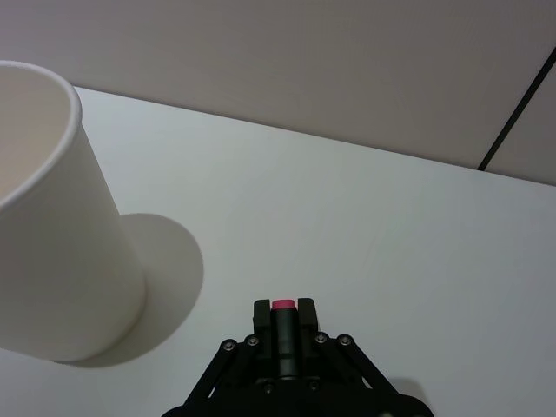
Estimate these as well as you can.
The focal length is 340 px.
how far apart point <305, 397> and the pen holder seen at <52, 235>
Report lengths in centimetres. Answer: 9.3 centimetres.
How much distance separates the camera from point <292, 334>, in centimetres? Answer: 13.9 centimetres.
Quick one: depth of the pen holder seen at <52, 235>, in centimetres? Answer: 10.8 centimetres.
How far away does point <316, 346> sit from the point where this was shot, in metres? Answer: 0.133 metres.
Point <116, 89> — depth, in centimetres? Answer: 32.3 centimetres.
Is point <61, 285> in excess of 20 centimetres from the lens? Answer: No.
